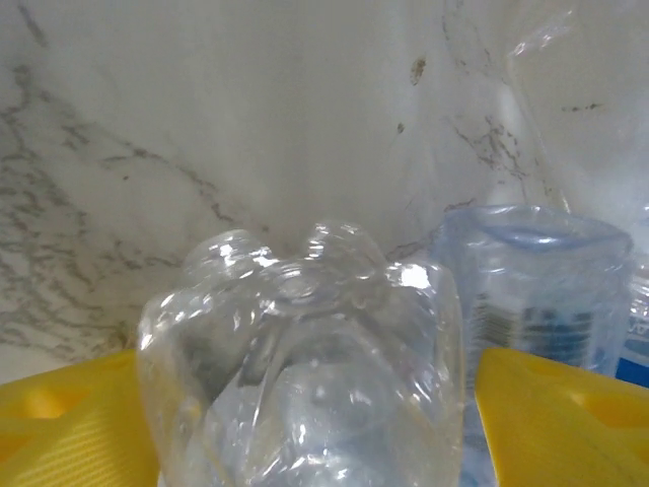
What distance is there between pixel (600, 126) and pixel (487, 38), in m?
0.074 m
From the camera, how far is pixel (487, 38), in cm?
11.6 cm
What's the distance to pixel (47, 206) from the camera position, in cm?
7.8 cm
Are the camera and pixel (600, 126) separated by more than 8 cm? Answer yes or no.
Yes
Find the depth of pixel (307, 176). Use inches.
4.0 in
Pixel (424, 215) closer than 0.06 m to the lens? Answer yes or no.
No
